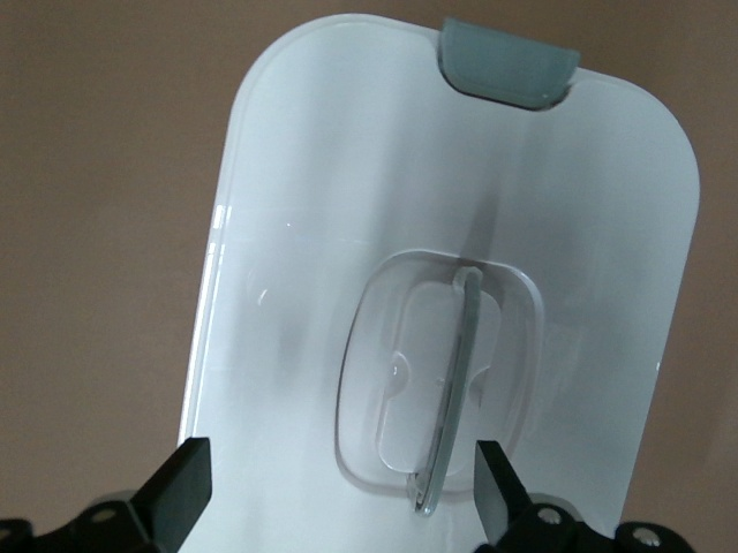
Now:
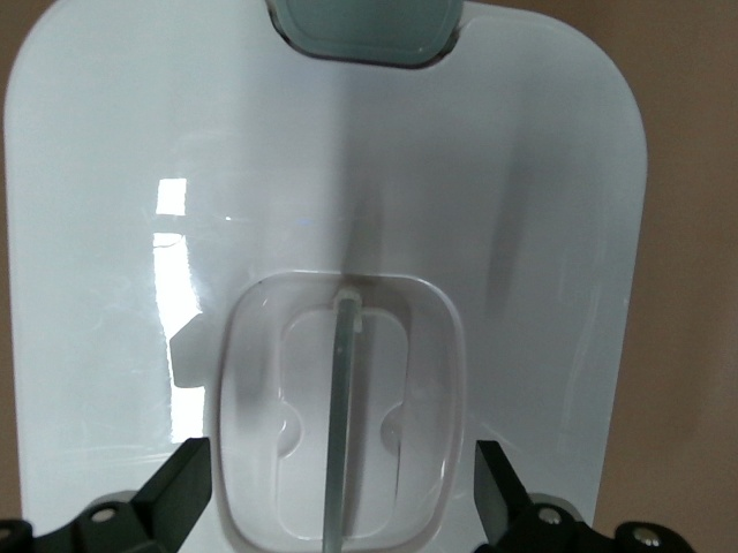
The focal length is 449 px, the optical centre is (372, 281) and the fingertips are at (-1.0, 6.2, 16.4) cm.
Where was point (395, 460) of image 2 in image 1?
[477, 415]
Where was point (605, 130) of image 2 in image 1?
[670, 175]
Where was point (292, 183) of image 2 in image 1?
[433, 184]
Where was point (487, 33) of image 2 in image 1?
[590, 92]
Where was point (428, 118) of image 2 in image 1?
[539, 148]
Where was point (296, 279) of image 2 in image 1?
[424, 257]
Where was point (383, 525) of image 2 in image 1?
[460, 468]
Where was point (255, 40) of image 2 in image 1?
[423, 77]
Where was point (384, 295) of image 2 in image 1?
[488, 278]
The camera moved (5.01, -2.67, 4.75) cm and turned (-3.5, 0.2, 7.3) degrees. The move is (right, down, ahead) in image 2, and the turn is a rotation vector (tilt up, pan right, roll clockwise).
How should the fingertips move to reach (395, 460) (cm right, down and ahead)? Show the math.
Match in image 1: (477, 415)
Lens distortion: small
Without the rotation = (477, 415) rotated by (3.5, -0.2, -7.3) degrees = (488, 372)
Disparity in x = 488 - 395 = 93 px
Pixels from centre = 488 - 372 = 116 px
Depth = (focal length × move right - pixels from centre × move ahead) / disparity = (449 × 5.01 - 116 × 4.75) / 93 = (2249.49 - 551) / 93 = 1698.49 / 93 = 18.3 cm
Right of the camera = (x - centre x) × depth / focal length = (395 - 372) × 18.3 / 449 = 0.9 cm
Down from the camera = (y - centre y) × depth / focal length = (460 - 281) × 18.3 / 449 = 7.3 cm
From the fingertips = (right, down, depth) - fingertips = (0.9, 7.3, 18.3) - (-1.0, 6.2, 16.4) = (1.9, 1.1, 1.9) cm
Would closing now pinch that exact spot? no
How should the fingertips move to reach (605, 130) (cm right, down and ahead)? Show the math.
Match in image 1: (670, 175)
Lens distortion: small
Without the rotation = (670, 175) rotated by (3.5, -0.2, -7.3) degrees = (656, 108)
Disparity in x = 656 - 605 = 51 px
Pixels from centre = 656 - 372 = 284 px
Depth = (focal length × move right - pixels from centre × move ahead) / disparity = (449 × 5.01 - 284 × 4.75) / 51 = (2249.49 - 1349) / 51 = 900.49 / 51 = 17.7 cm
Right of the camera ≈ 9.4 cm
Down from the camera ≈ -6.0 cm
From the fingertips = (right, down, depth) - fingertips = (9.4, -6.0, 17.7) - (-1.0, 6.2, 16.4) = (10.4, -12.2, 1.3) cm
Would closing now pinch that exact spot? no
